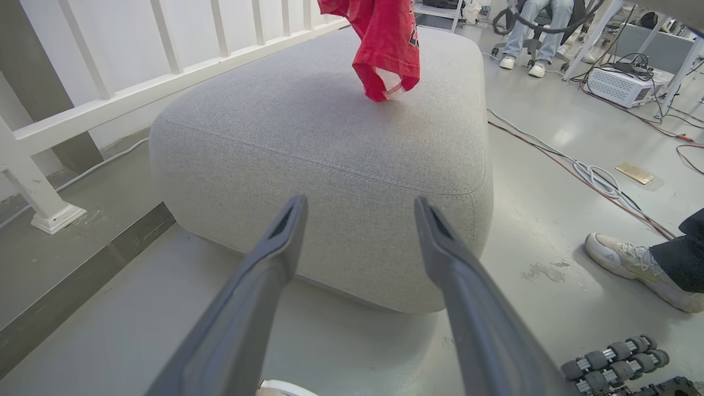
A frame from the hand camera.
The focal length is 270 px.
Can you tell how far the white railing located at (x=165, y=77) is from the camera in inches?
26.4 inches
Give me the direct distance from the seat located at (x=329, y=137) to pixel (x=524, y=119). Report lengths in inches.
53.4 inches
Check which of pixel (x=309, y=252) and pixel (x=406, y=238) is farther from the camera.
pixel (x=309, y=252)
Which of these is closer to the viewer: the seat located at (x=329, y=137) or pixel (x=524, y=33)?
the seat located at (x=329, y=137)
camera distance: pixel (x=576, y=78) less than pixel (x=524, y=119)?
no
